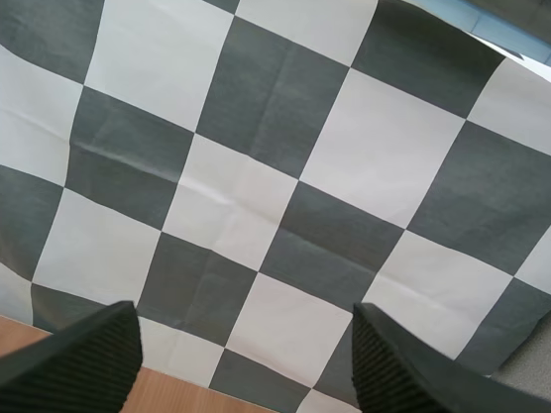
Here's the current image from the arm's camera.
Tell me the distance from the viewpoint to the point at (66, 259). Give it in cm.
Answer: I'd say 59.4 cm.
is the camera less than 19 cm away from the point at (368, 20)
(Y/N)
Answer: N
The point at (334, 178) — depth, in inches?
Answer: The point at (334, 178) sits about 20.0 in away.
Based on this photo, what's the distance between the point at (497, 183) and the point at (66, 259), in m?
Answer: roughly 0.620 m
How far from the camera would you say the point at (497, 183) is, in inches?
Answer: The camera is 18.5 in from the point at (497, 183).
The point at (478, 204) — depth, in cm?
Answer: Its depth is about 47.9 cm.
